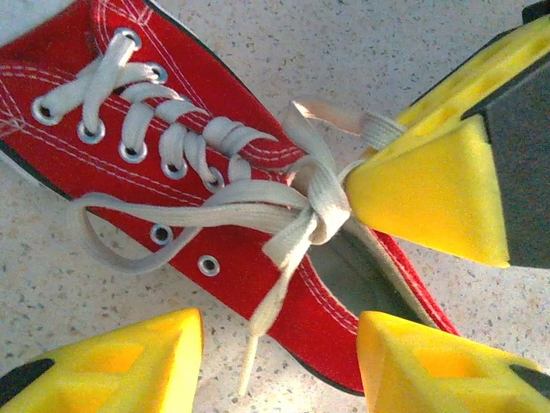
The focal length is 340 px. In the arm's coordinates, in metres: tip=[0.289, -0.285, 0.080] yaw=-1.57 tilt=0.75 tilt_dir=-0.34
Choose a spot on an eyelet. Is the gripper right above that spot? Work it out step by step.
Eyelet: pixel (40, 112)
Where the gripper would land: (265, 322)
Offset right in the picture ≈ -0.078 m
Offset up in the picture ≈ 0.069 m
Picture right, in the arm's axes = (cos(yaw), sin(yaw)) = (cos(-1.57), sin(-1.57)) = (0.001, -1.000)
Picture up, in the arm's axes = (-sin(yaw), cos(yaw)) = (1.000, 0.001)
Move = offset right · picture right + offset up · picture up = -0.078 · (0.001, -1.000) + 0.069 · (1.000, 0.001) = (0.069, 0.078) m
Goal = tip + move = (0.289, -0.285) + (0.069, 0.078) = (0.358, -0.207) m
Distance to move = √(0.069² + 0.078²) = 0.104 m
Lined up (within 0.02 m)? 0.104 ≥ 0.02, so no
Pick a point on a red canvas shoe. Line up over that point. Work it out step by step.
Red canvas shoe: pixel (123, 114)
Where the gripper would land: (265, 322)
Offset right in the picture ≈ -0.050 m
Offset up in the picture ≈ 0.069 m
Picture right, in the arm's axes = (cos(yaw), sin(yaw)) = (cos(-1.57), sin(-1.57)) = (0.001, -1.000)
Picture up, in the arm's axes = (-sin(yaw), cos(yaw)) = (1.000, 0.001)
Move = offset right · picture right + offset up · picture up = -0.050 · (0.001, -1.000) + 0.069 · (1.000, 0.001) = (0.069, 0.050) m
Goal = tip + move = (0.289, -0.285) + (0.069, 0.050) = (0.358, -0.235) m
Distance to move = √(0.069² + 0.050²) = 0.085 m
Lined up to begin with (within 0.02 m)? 0.085 ≥ 0.02, so no
